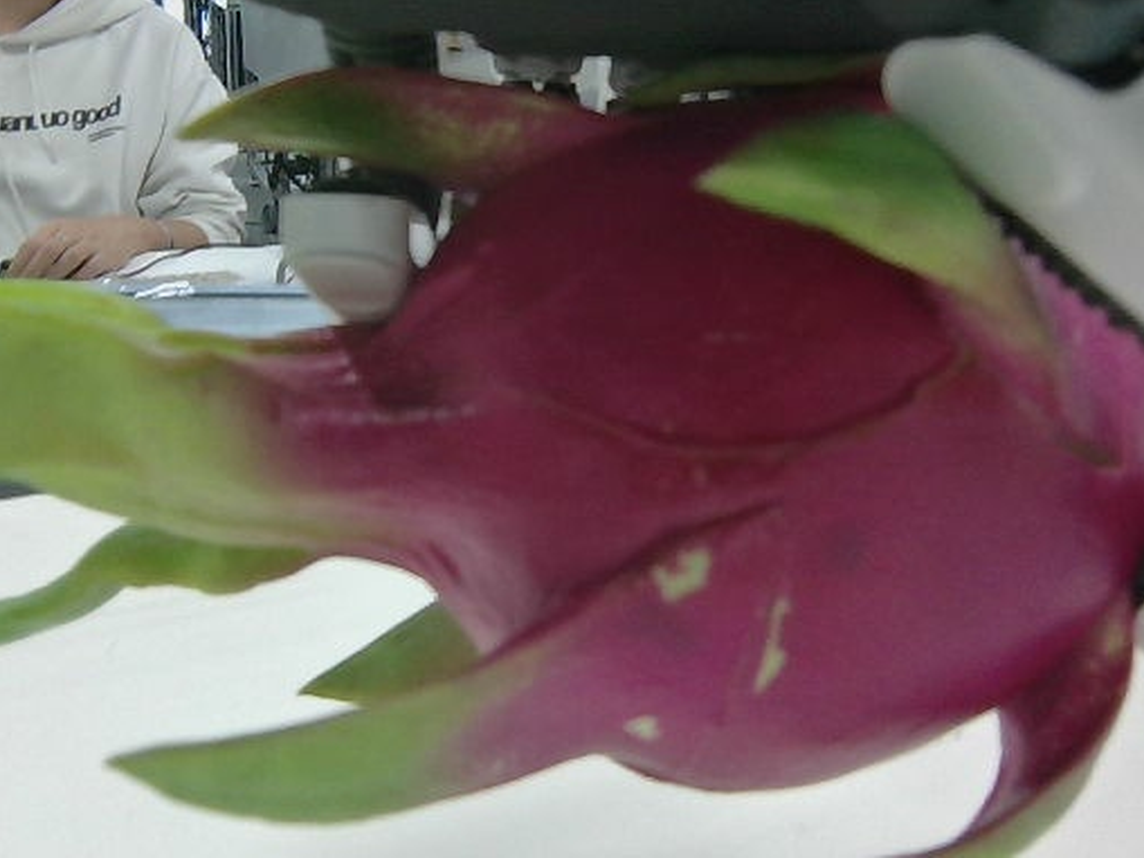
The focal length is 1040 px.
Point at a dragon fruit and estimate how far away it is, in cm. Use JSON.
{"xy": [769, 481], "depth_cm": 11.1}
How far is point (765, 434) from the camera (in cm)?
11.1
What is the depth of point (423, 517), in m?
0.119
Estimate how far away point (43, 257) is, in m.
1.065
